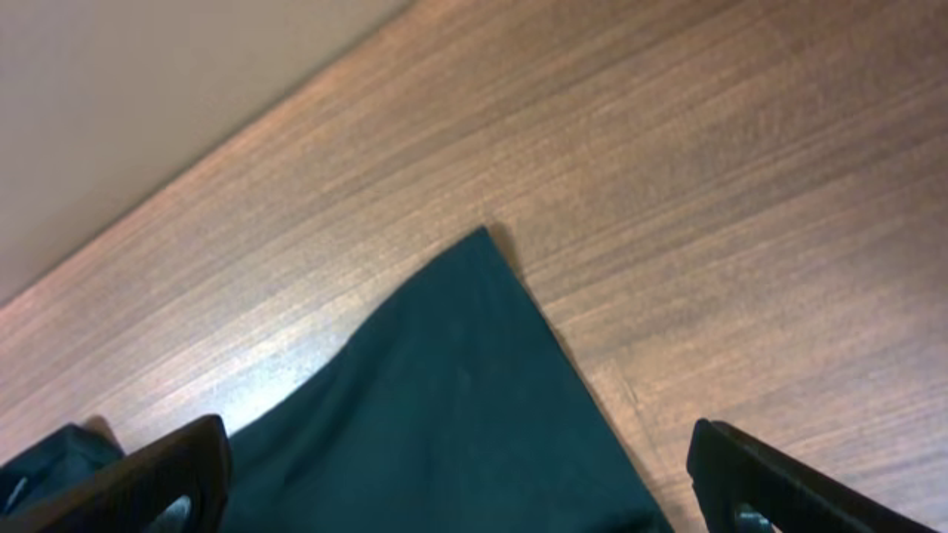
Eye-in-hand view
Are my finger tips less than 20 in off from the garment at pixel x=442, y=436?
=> Yes.
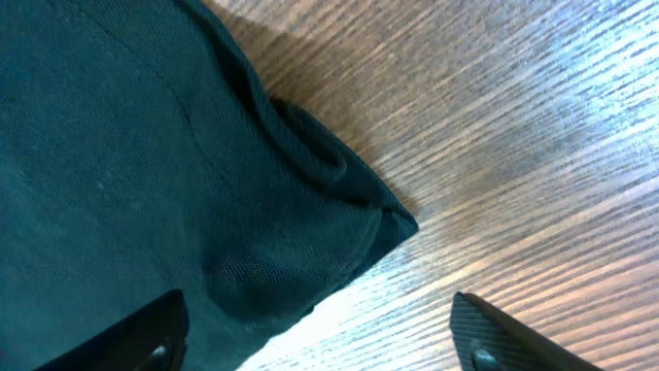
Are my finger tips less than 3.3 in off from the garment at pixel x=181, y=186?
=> Yes.
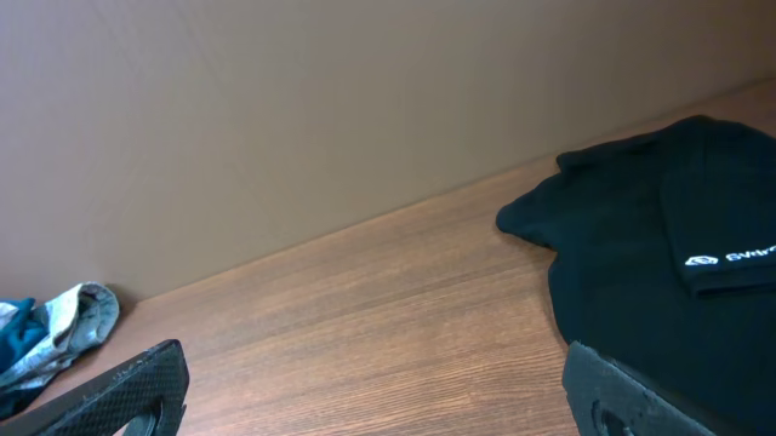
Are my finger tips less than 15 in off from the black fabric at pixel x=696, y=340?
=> Yes.
